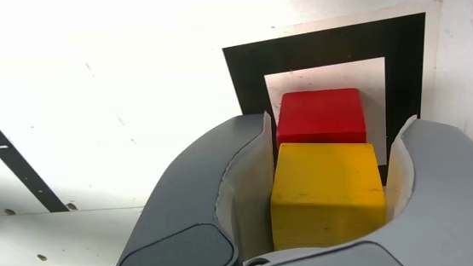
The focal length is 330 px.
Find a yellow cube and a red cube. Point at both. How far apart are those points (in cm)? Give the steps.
Yellow cube: pixel (303, 202), depth ~ 11.4 cm
Red cube: pixel (315, 117), depth ~ 15.7 cm
Offset in the image plane ~ 3.5 cm
Depth offset = 15.7 - 11.4 = 4.3 cm
Distance = sqrt(offset in the image plane**2 + depth offset**2) = sqrt(3.5**2 + 4.3**2) = 5.5 cm
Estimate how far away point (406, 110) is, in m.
0.179
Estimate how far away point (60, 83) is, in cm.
19.5
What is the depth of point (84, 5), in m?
0.164
